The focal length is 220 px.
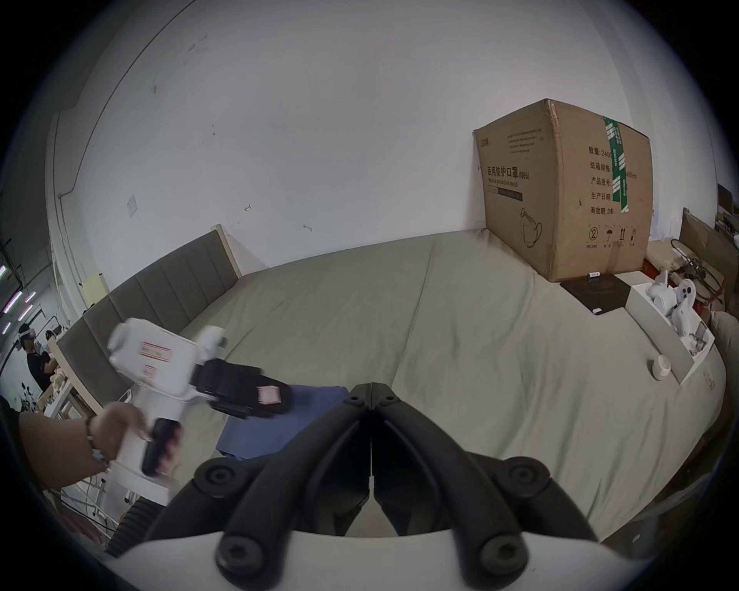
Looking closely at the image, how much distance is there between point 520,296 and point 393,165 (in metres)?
0.806

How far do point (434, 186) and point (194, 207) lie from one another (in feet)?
4.931

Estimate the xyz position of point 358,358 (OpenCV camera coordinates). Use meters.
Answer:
(-0.021, 0.126, 0.426)

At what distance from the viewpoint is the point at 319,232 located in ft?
3.684

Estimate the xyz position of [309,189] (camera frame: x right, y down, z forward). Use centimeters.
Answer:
(-30.7, -54.5, 100.9)

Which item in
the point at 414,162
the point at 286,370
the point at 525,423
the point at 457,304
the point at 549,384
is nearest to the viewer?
the point at 525,423

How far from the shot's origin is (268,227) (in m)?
1.133

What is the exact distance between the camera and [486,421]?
24.9 centimetres

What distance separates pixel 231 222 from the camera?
1134 millimetres

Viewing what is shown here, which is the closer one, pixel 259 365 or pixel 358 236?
pixel 259 365

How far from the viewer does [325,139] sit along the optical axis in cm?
86.7

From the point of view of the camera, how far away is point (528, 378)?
0.281 m

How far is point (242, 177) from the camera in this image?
98.6 centimetres

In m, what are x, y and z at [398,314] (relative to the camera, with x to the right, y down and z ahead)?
(0.071, 0.046, 0.525)

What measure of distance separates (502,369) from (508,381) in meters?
0.027

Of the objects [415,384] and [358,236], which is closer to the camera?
[415,384]

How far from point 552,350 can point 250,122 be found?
151.7 centimetres

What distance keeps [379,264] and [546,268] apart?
0.585 meters

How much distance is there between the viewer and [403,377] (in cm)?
36.1

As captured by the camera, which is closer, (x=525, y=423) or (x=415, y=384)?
(x=525, y=423)

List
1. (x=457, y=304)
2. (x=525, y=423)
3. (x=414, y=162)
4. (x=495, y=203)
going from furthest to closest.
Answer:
(x=414, y=162), (x=495, y=203), (x=457, y=304), (x=525, y=423)

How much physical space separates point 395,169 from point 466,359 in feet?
2.984

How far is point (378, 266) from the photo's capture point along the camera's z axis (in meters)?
0.820
